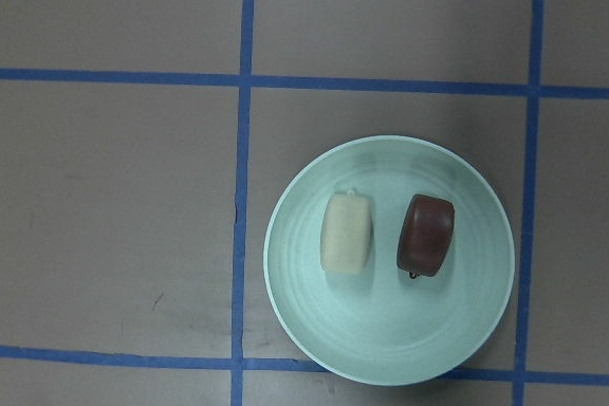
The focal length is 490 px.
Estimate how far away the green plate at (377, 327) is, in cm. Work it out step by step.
Physical size ≈ 20.1 cm
Edge pixels: (263, 260), (514, 260)
Size in the image = 514 − 263 = 251 px
Distance = focal length × physical size ÷ size in the image = 490 × 20.1 ÷ 251 = 39.2 cm
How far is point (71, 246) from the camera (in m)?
0.424
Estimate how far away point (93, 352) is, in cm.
42.8
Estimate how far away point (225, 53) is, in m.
0.414
